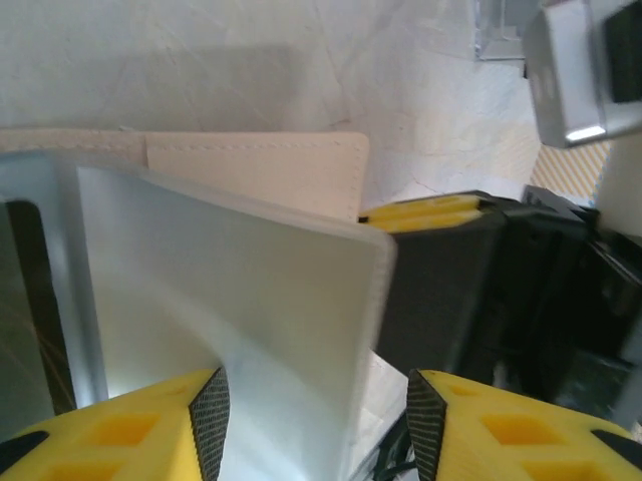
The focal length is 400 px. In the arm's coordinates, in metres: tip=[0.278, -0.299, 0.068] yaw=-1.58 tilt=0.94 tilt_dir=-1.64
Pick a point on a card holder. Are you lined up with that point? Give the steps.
Card holder: pixel (256, 170)
Spot straight below the gripper: (280, 368)
Gap right in the picture ≈ 0.032 m (measured parallel to the ground, though from here the point appears left of the landing spot)
Gap up in the picture ≈ 0.037 m
Picture right, in the arm's axes = (cos(yaw), sin(yaw)) = (cos(-1.58), sin(-1.58)) = (-0.009, -1.000)
Picture up, in the arm's axes = (-sin(yaw), cos(yaw)) = (1.000, -0.009)
Move = gap right * picture right + gap up * picture up = 0.032 * (-0.009, -1.000) + 0.037 * (1.000, -0.009) = (0.037, -0.032) m
Goal = tip + move = (0.278, -0.299) + (0.037, -0.032) = (0.315, -0.331) m
Distance to move = sqrt(0.037^2 + (-0.032)^2) = 0.049 m
Lined up (within 0.02 m)? 0.049 >= 0.02, so no
